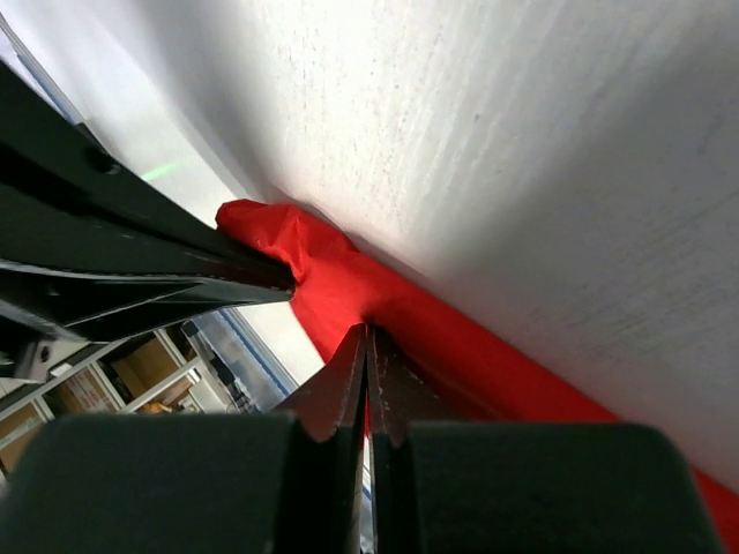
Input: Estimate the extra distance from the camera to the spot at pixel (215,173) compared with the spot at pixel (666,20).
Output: 166 mm.
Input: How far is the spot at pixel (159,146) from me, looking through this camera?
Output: 270 mm.
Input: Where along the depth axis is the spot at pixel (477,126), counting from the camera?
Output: 78 mm.
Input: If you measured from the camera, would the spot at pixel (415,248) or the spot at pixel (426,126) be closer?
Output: The spot at pixel (426,126).
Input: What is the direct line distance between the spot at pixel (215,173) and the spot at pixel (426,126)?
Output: 155 mm.
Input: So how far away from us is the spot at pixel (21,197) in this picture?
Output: 113 mm.
